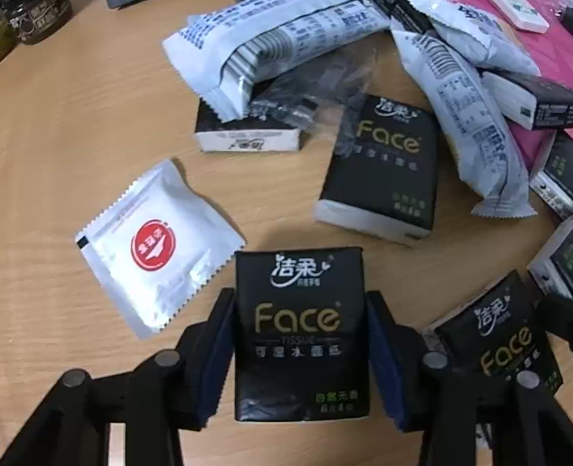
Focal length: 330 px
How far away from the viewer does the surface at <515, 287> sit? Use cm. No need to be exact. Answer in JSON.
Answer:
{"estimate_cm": 11}
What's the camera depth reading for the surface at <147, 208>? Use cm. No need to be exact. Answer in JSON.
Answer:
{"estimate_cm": 14}
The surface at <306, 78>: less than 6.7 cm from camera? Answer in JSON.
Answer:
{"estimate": false}
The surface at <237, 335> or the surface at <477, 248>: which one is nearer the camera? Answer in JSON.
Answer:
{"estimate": "surface at <237, 335>"}
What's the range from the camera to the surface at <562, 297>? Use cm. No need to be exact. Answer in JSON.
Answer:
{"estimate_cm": 10}
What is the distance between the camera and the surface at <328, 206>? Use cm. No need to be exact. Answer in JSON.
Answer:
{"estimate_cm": 12}
